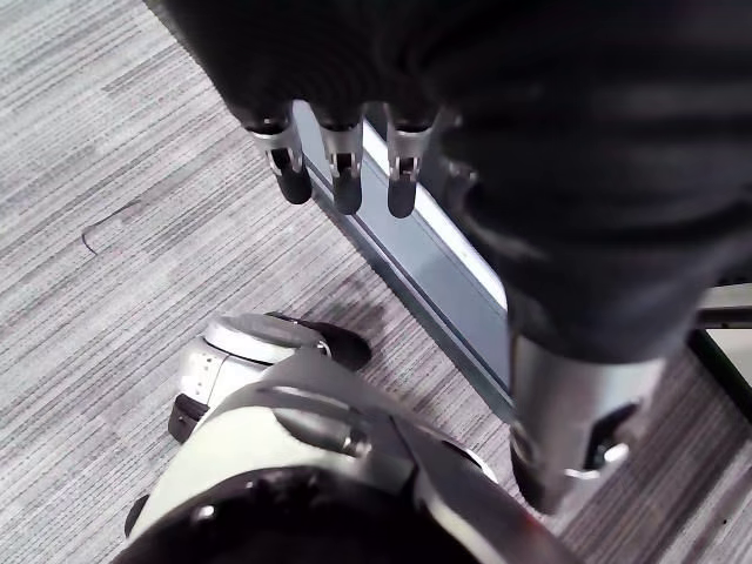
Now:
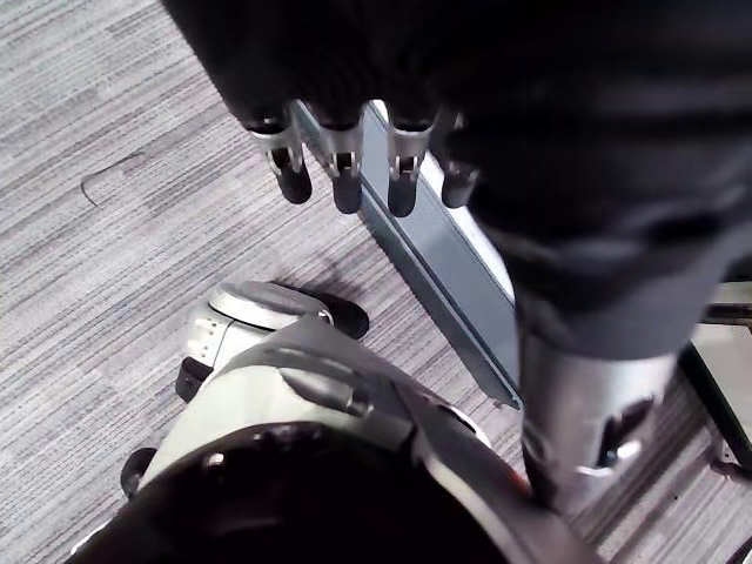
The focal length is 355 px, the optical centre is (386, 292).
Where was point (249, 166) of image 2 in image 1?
[242, 204]
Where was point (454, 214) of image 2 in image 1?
[443, 234]
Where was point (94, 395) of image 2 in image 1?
[98, 442]
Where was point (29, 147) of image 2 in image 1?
[34, 204]
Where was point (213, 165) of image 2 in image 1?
[206, 206]
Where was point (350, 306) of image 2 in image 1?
[349, 335]
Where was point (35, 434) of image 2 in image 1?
[43, 484]
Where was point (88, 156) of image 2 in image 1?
[88, 209]
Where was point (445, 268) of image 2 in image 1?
[439, 290]
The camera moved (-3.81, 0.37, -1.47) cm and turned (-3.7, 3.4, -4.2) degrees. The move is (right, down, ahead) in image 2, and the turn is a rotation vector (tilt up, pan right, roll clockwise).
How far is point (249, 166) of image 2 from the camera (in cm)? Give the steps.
Match in image 1: (242, 204)
Lens distortion: small
With the camera's turn undone = (242, 204) rotated by (3.7, -3.4, 4.2) degrees = (222, 165)
Shift in x = 222 - 249 = -27 px
Pixels from centre = 222 - 386 = -164 px
Depth = (focal length × move right - pixels from centre × move ahead) / shift = (355 × (-3.81) - (-164) × (-1.47)) / (-27) = (-1352.55 - 241.08) / (-27) = -1593.63 / (-27) = 59.0 cm
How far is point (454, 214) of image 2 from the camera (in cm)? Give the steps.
Match in image 1: (443, 234)
Lens distortion: small
With the camera's turn undone = (443, 234) rotated by (3.7, -3.4, 4.2) degrees = (427, 214)
Shift in x = 427 - 454 = -27 px
Pixels from centre = 427 - 386 = 41 px
Depth = (focal length × move right - pixels from centre × move ahead) / shift = (355 × (-3.81) - 41 × (-1.47)) / (-27) = (-1352.55 - (-60.27)) / (-27) = -1292.28 / (-27) = 47.9 cm
